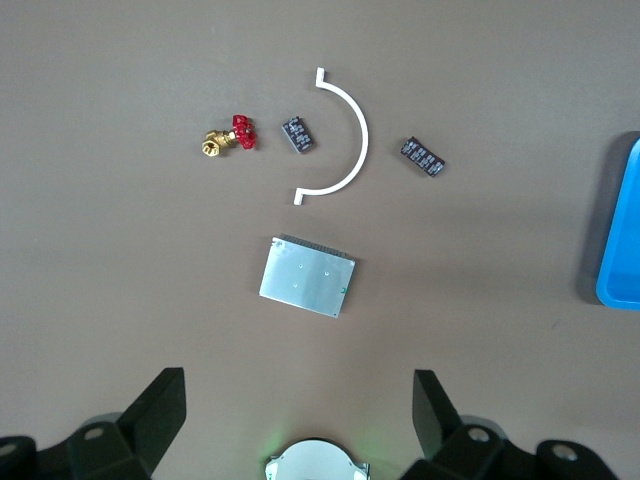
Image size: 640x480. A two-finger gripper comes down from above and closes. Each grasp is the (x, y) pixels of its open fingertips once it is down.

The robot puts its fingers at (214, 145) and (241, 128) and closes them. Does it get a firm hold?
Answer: No

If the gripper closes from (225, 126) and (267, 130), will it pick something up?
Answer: Yes

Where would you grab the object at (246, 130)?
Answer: [[234, 138], [259, 125]]

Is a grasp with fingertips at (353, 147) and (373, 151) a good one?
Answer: Yes

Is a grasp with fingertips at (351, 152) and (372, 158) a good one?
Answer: Yes

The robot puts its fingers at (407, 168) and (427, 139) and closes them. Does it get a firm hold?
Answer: Yes

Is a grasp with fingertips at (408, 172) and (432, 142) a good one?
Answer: Yes

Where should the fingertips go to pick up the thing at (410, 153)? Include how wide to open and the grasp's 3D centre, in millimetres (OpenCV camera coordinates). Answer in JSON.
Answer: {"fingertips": [[410, 170], [430, 144]], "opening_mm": 47, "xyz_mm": [144, -129, 574]}

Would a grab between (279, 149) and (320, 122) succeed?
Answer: Yes

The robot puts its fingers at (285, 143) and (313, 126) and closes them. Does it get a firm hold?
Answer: Yes

